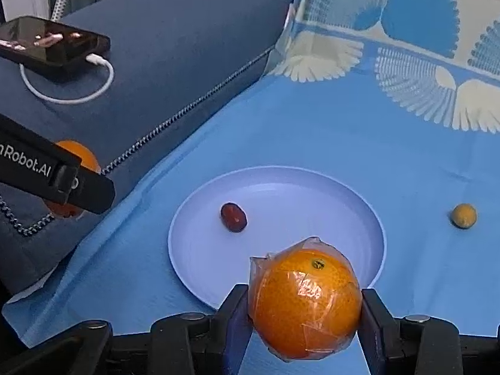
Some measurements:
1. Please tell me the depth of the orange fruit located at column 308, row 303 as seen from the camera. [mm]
118 mm
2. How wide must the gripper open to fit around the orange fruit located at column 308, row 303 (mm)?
31 mm
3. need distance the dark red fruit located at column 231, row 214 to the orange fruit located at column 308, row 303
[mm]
318 mm
